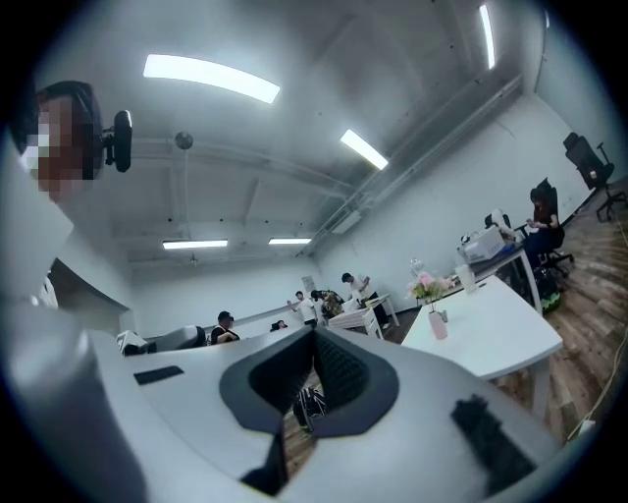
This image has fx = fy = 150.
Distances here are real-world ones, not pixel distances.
Prompt: What distance is there between the point at 259,284 and the point at 235,188?
Response: 2.55 meters

Prompt: The point at 191,224 vs the point at 255,274: is the first one farther from the camera? Yes or no?
Response: no

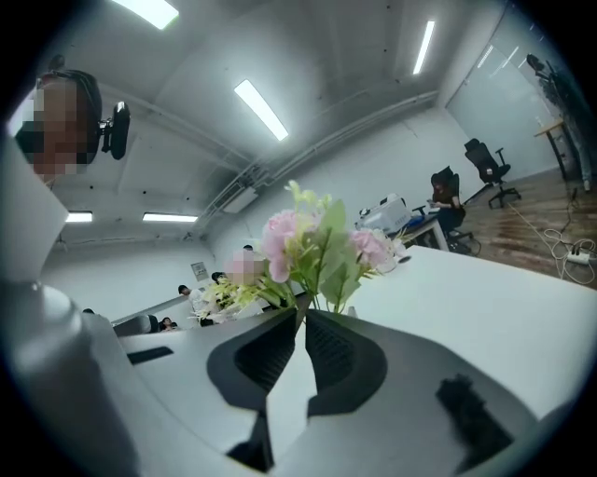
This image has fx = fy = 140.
Prompt: What distance is there between the point at 172,209 and the point at 363,177?
Response: 4.31 meters

Prompt: The point at 359,223 vs the point at 205,122: is the first one farther from the camera? Yes or no?
Response: no

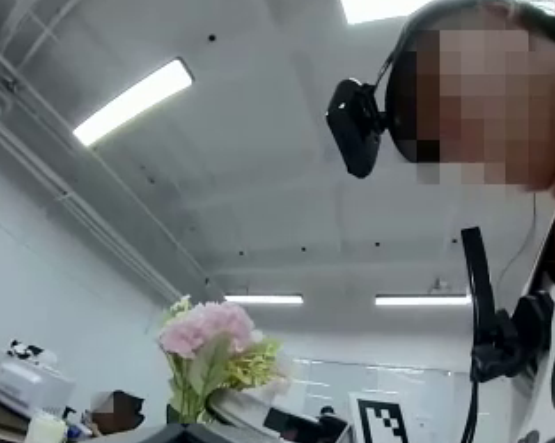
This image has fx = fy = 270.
Prompt: What distance is there between the point at 328,234 and the point at 73,387?
Response: 3.45 meters

Prompt: The point at 121,282 vs the point at 85,222: is the first one farther from the camera? Yes or no?
Response: yes

